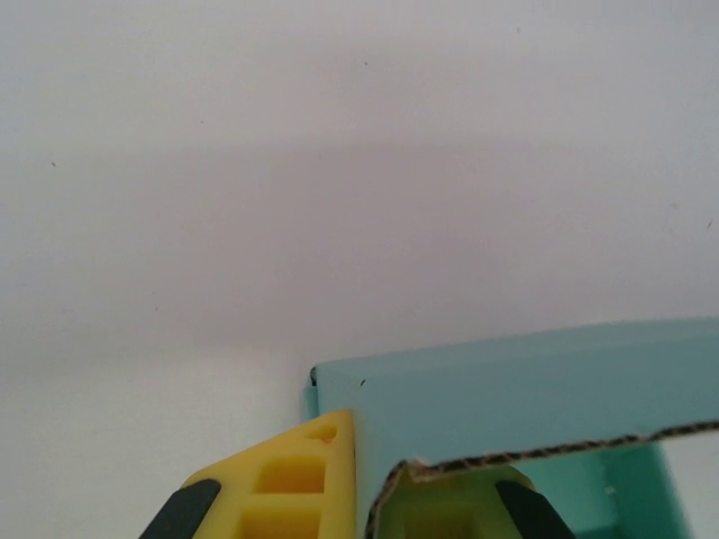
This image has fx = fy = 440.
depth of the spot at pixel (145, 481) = 7.3 in.
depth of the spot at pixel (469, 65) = 12.6 in.
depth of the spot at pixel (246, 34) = 11.2 in.
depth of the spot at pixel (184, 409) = 7.8 in.
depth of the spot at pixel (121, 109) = 9.7 in.
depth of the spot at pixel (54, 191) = 8.7 in.
